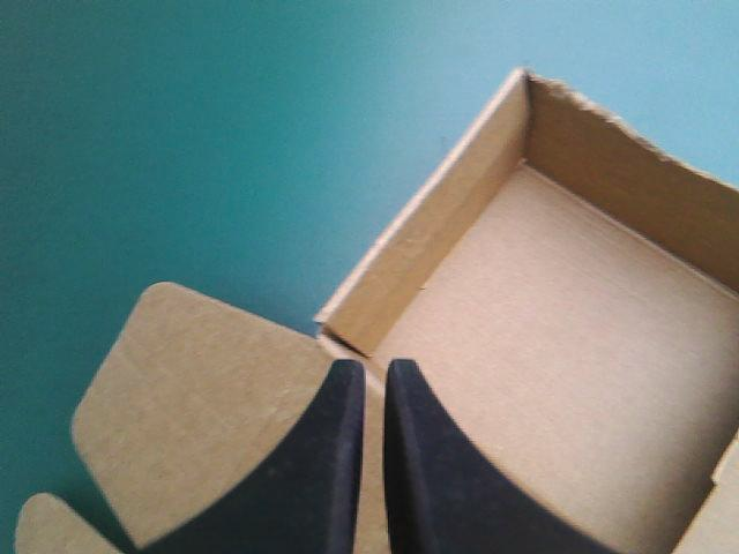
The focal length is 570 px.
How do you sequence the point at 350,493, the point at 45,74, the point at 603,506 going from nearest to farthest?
the point at 350,493 → the point at 603,506 → the point at 45,74

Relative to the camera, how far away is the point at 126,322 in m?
0.390

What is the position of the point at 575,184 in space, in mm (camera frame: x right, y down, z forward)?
(138, -44, 382)

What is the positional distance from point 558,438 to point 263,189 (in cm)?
26.2

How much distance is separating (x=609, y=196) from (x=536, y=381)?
127 mm

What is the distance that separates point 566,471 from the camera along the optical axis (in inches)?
13.62

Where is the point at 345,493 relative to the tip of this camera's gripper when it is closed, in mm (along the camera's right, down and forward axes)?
(-4, -1, -49)

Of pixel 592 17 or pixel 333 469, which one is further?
pixel 592 17

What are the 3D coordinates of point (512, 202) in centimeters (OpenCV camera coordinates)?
(10.0, -3.3, 39.7)

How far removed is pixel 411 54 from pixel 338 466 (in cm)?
41.2

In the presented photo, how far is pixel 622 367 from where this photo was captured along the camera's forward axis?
36.0 cm

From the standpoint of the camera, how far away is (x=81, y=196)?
436 millimetres

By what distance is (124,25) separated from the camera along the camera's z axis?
1.565 ft

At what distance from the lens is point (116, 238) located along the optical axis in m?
0.424

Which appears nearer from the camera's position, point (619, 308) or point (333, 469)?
point (333, 469)

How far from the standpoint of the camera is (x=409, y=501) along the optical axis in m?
0.073

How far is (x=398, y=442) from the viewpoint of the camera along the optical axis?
3.56 inches

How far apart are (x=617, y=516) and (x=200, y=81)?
42.0 centimetres

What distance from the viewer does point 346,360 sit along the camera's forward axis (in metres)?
0.117

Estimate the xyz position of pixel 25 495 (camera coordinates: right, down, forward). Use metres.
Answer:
(-0.226, 0.162, 0.379)

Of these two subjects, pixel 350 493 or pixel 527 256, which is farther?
pixel 527 256

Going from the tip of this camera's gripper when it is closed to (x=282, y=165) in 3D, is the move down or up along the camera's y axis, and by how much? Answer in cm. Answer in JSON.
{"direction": "up", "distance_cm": 9.6}

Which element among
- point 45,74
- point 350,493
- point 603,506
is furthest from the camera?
point 45,74

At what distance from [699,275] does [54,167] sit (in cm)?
46.8

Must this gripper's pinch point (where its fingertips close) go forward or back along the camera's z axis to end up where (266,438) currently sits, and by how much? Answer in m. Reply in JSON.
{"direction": "forward", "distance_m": 0.235}

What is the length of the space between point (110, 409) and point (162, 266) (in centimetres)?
10.3

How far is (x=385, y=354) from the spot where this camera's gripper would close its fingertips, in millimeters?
256
